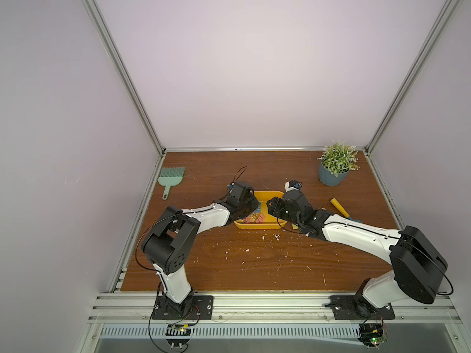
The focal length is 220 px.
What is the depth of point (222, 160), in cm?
119.6
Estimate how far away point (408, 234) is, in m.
0.462
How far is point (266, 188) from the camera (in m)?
1.070
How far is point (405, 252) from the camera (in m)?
0.437
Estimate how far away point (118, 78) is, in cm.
91.9
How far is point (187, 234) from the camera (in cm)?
48.9
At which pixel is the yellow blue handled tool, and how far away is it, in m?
(334, 201), 0.997 m
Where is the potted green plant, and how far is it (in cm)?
(337, 159), 95.7 cm
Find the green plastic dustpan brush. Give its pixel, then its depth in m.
(169, 176), 1.122 m
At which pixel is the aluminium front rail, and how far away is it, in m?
(270, 305), 0.762 m
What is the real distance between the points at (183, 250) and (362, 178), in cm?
97.5
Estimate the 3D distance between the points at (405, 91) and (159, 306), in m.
1.294
